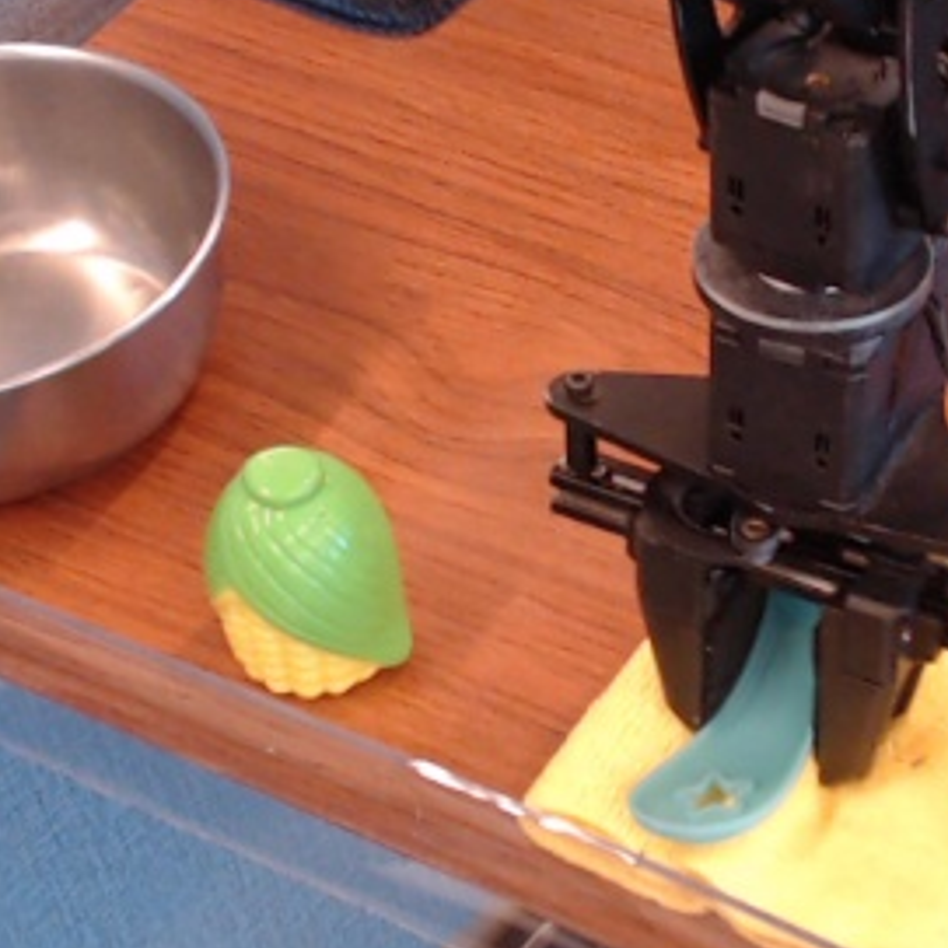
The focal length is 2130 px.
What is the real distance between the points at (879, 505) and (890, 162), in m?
0.069
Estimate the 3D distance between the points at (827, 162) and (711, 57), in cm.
2.9
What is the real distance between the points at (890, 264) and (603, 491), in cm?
8.5
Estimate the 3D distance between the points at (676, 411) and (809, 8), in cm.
10.6
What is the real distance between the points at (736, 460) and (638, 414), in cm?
2.7
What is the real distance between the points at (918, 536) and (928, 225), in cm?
5.8
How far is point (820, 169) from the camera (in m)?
0.325
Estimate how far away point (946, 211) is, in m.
0.334
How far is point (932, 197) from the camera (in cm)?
32.7
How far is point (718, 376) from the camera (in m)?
0.359
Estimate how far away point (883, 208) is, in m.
0.331
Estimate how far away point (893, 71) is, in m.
0.329
